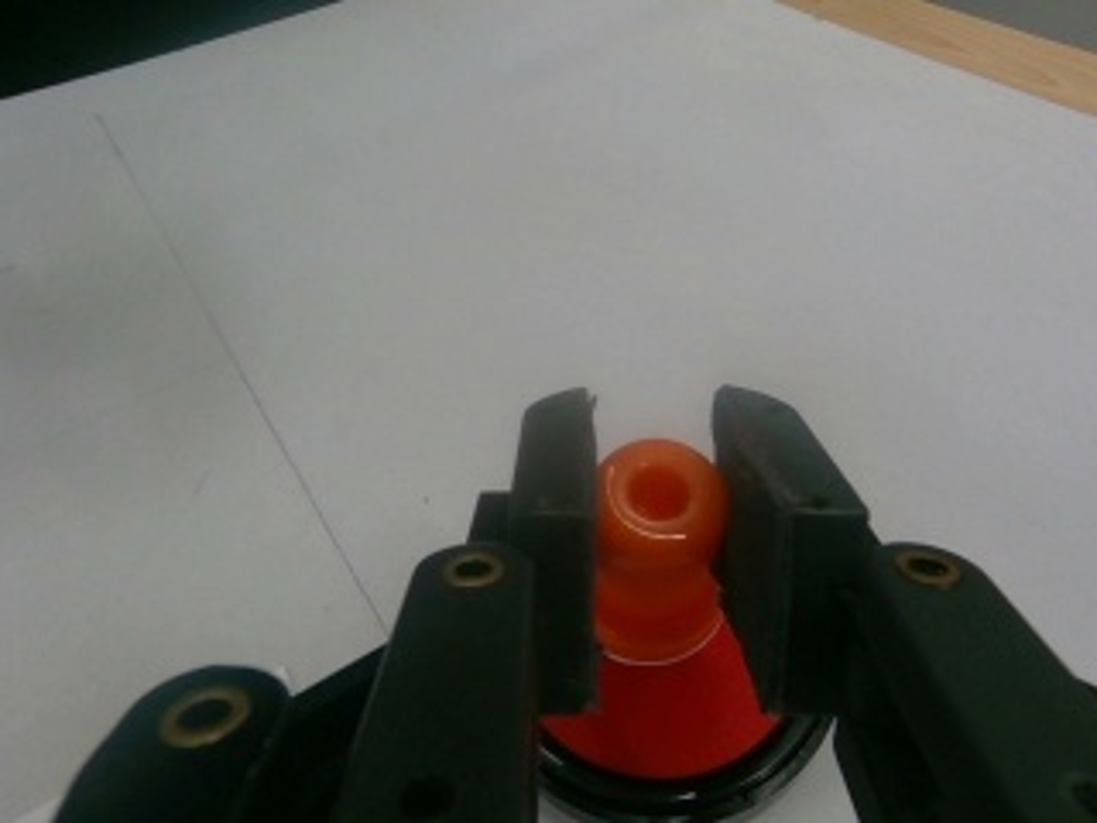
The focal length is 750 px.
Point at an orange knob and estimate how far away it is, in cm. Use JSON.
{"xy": [663, 488], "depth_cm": 9.3}
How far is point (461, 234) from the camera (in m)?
0.249
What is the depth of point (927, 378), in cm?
19.2
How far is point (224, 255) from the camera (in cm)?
25.0
